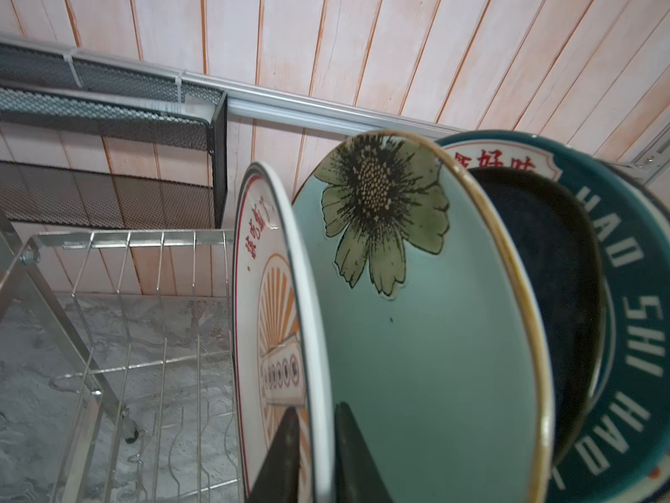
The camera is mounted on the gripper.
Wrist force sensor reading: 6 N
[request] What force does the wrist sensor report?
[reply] The wrist sensor reports a force of 6 N.
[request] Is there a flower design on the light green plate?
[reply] Yes, the light green plate has a flower design on it.
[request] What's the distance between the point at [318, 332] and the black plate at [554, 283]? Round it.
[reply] 12 cm
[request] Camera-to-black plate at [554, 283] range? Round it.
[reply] 14 cm
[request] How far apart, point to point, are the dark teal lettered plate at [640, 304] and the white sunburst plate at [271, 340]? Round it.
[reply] 16 cm
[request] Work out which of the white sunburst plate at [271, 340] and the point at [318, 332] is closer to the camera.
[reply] the point at [318, 332]
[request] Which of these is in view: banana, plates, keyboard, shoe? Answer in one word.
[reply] Plates
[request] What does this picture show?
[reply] Several decorated plates stand upright in a metal wire rack in front of a pinkish paneled wall, with dark gripper tips at the bottom edge.
